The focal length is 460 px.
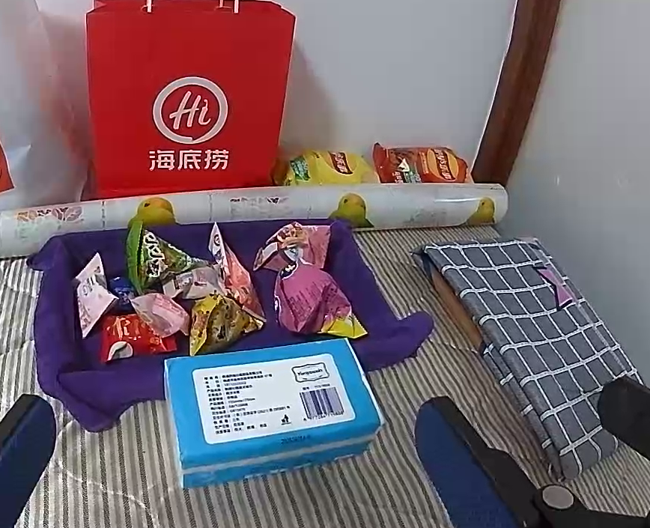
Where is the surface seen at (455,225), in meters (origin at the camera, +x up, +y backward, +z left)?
(0.059, -0.697, -0.205)

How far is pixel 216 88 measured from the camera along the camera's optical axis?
1.547ft

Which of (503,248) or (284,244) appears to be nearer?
(284,244)

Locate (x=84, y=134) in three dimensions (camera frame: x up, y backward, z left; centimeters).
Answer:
(17.7, -53.5, 31.3)

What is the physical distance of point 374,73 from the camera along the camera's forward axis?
675 mm

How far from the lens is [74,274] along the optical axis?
0.429 meters

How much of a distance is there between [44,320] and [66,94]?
32.1 cm

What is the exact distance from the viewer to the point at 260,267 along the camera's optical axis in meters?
0.517

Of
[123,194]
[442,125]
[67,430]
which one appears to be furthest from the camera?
[442,125]

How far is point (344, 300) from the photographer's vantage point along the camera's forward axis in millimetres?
457

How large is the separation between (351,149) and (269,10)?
312mm

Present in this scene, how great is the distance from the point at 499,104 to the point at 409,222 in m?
0.349

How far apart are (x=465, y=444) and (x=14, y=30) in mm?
478

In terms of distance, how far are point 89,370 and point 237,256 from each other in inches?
8.85

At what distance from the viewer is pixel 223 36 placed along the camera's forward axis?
43.7 cm

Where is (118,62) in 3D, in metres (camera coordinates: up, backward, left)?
(0.213, -0.410, 0.205)

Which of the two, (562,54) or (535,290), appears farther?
(562,54)

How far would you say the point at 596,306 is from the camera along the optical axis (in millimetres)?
682

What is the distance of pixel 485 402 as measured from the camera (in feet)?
1.481

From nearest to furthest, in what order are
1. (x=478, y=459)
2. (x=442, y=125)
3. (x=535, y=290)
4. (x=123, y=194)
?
1. (x=478, y=459)
2. (x=123, y=194)
3. (x=535, y=290)
4. (x=442, y=125)

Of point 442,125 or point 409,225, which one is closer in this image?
point 409,225

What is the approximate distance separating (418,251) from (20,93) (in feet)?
1.651

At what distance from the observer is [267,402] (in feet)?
1.067
